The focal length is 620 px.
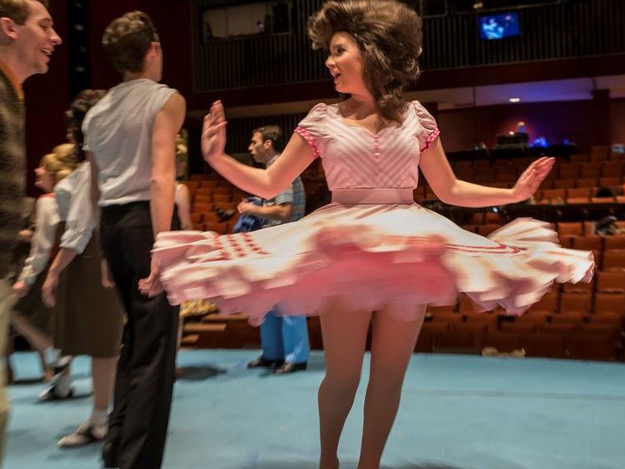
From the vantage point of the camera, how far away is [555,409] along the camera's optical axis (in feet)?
9.13

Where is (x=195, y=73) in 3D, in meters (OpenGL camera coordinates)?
(-2.32, 3.22, -12.68)

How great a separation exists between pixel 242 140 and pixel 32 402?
33.2 ft

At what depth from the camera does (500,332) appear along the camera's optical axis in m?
4.36

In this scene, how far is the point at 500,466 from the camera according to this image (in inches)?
81.5

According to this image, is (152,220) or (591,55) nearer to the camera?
(152,220)

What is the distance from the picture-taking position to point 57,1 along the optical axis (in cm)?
856

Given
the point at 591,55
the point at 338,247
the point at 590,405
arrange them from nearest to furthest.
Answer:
the point at 338,247 → the point at 590,405 → the point at 591,55

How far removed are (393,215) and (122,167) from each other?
35.5 inches

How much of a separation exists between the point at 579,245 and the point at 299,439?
4.17 meters

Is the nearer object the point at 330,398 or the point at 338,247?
the point at 338,247

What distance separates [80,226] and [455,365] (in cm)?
248

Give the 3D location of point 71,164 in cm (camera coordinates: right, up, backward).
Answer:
(-113, 33, -300)

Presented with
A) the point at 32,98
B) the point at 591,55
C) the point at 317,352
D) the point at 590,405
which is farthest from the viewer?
the point at 591,55

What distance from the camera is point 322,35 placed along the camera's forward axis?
1.79m

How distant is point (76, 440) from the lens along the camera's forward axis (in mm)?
2521

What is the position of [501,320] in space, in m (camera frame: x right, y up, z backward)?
(1.50, -0.68, -4.83)

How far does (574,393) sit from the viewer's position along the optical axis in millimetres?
3101

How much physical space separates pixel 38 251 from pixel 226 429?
126 cm

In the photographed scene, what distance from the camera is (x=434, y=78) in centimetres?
1148

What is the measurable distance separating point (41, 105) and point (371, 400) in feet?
25.8

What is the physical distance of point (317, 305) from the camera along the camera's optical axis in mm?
1479
